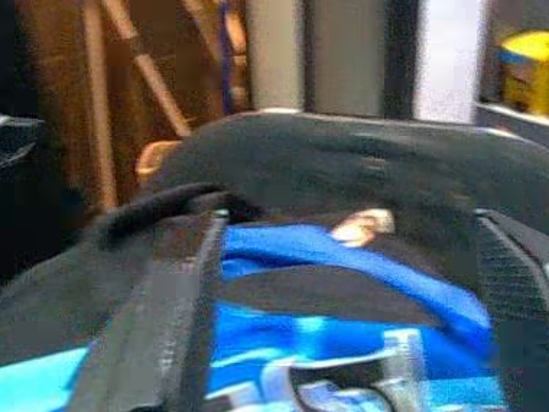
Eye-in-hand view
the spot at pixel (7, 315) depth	256 millimetres
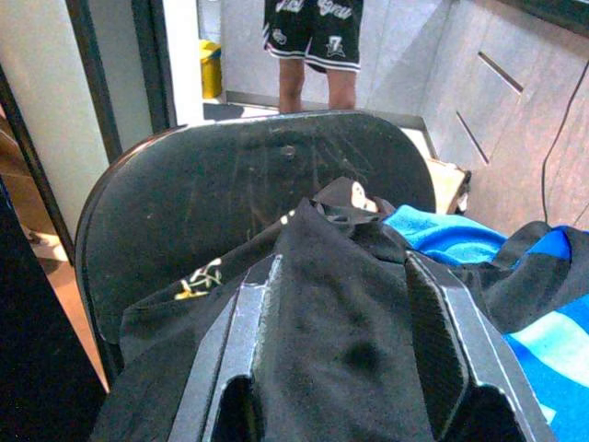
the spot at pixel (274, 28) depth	1125 millimetres
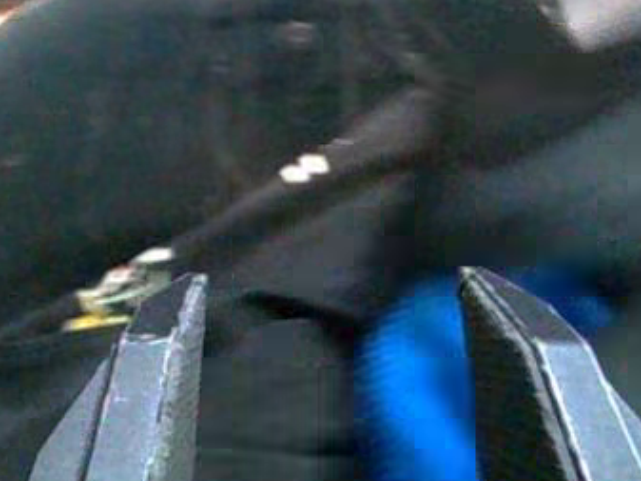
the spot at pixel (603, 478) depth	76 millimetres
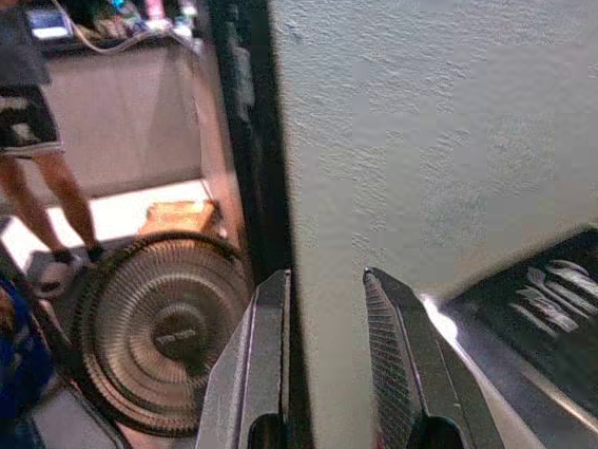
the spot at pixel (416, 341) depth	81 millimetres
